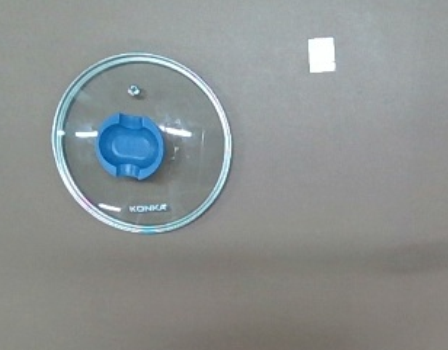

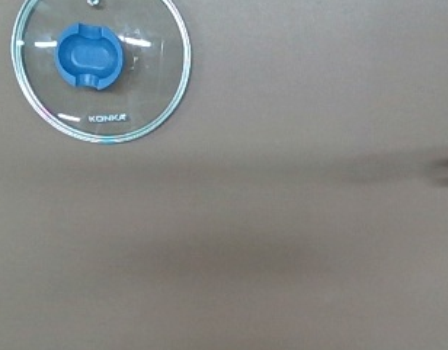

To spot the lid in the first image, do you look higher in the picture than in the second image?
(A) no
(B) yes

(A)

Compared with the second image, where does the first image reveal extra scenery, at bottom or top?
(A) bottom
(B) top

(B)

